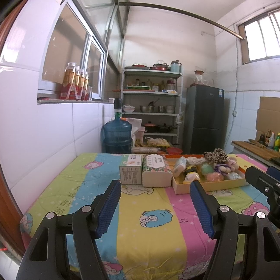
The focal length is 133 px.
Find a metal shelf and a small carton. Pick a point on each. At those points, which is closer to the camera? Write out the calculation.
Metal shelf: pixel (153, 107), depth ≈ 227.7 cm
Small carton: pixel (130, 171), depth ≈ 37.9 cm
Depths: 37.9 < 227.7
Answer: small carton
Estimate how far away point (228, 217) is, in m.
0.066
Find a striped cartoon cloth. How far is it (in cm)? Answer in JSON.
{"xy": [150, 217], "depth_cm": 27.2}
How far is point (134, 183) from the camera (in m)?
0.393
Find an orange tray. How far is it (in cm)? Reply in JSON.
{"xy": [210, 187], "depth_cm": 36.5}
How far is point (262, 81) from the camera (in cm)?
126.8
